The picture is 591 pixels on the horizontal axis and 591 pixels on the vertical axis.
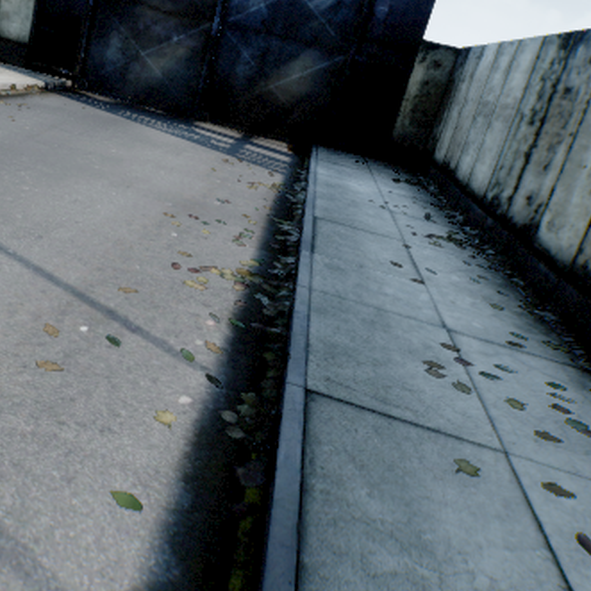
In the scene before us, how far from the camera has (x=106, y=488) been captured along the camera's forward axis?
3054 mm

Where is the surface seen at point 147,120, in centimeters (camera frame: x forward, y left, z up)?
(1386, 381, 451)

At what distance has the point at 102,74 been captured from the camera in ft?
51.7

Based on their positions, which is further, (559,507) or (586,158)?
(586,158)

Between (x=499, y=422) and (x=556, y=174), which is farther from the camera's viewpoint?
(x=556, y=174)

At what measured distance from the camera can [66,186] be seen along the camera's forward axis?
7.23 metres

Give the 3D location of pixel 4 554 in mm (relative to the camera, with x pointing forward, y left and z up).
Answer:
(2537, 1277, -1113)

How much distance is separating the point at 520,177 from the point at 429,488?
6.84 m

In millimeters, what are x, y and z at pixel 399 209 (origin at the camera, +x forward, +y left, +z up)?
(10736, -1830, 1624)

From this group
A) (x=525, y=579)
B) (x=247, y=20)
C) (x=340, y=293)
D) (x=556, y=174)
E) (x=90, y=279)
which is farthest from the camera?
(x=247, y=20)

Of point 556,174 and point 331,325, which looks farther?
point 556,174

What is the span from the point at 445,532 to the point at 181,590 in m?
1.41

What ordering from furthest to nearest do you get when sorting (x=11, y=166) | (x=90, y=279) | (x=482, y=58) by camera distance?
(x=482, y=58), (x=11, y=166), (x=90, y=279)

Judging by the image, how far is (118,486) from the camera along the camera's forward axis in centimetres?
309

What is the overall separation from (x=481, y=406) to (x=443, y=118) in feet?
38.7

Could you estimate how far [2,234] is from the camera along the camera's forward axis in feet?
17.4

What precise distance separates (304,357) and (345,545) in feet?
5.56

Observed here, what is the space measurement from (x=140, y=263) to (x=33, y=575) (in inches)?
140

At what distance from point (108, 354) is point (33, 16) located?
15429 millimetres

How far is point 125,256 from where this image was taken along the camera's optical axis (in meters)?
5.75

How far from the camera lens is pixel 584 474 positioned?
14.2ft

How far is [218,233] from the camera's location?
23.9 feet

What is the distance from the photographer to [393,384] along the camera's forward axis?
4622 millimetres
